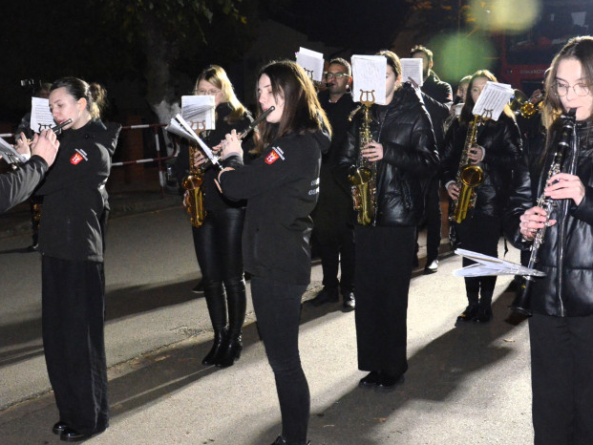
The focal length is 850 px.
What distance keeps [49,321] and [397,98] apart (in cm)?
270

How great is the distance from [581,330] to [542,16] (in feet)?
42.1

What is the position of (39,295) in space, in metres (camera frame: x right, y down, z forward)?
(-2.61, 0.74, 8.66)

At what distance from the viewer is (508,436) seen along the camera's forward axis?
503 centimetres

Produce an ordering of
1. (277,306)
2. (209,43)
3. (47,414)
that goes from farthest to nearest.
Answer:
1. (209,43)
2. (47,414)
3. (277,306)

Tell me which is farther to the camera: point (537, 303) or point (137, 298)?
point (137, 298)

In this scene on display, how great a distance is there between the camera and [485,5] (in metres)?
15.8

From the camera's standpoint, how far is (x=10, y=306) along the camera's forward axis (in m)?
8.27

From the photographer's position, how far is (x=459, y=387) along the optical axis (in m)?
5.90

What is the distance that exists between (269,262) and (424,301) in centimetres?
415

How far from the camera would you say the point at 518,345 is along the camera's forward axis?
688cm

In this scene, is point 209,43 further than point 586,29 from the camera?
Yes

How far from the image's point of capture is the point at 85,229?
4.90 meters

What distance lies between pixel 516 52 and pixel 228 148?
1231 centimetres

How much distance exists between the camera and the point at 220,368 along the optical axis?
633 centimetres

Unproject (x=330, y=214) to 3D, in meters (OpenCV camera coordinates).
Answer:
(0.34, -0.08, 8.52)

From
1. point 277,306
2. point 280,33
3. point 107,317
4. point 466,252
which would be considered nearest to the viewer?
point 466,252

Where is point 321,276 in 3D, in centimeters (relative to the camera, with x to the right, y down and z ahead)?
(27, 58, 921)

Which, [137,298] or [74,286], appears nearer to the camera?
[74,286]

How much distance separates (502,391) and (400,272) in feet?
3.50

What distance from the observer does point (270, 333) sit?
173 inches

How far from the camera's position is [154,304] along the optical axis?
327 inches

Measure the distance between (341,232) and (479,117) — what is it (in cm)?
179
